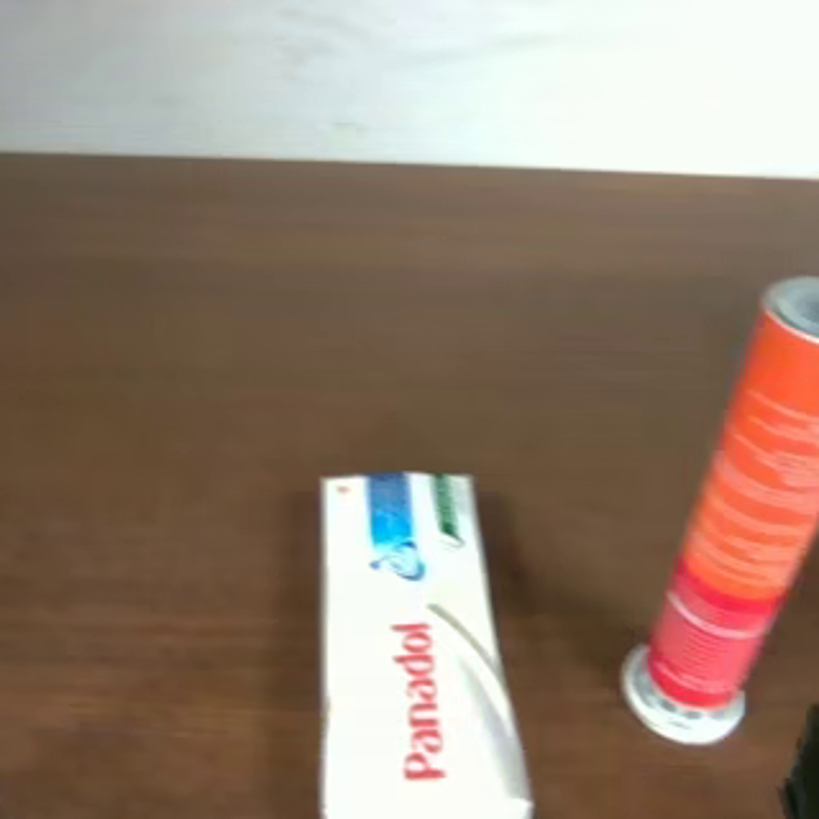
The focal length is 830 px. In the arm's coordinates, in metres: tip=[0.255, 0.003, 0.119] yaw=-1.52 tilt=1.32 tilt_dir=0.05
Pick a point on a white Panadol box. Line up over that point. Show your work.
White Panadol box: at (423, 746)
Spot straight below the gripper: below the picture
Error right in the picture ~ 0.009 m
Error up in the picture ~ 0.064 m
Picture right, in the arm's axes = (cos(yaw), sin(yaw)) = (cos(-1.52), sin(-1.52)) = (0.051, -0.999)
Picture up, in the arm's axes = (-sin(yaw), cos(yaw)) = (0.999, 0.051)
Move = error right * picture right + error up * picture up = 0.009 * (0.051, -0.999) + 0.064 * (0.999, 0.051) = (0.064, -0.006) m
Goal = tip + move = (0.255, 0.003) + (0.064, -0.006) = (0.319, -0.003) m
Distance to move = sqrt(0.064**2 + (-0.006)**2) = 0.064 m
Lined up before moving (within 0.02 m)? 0.064 >= 0.02, so no
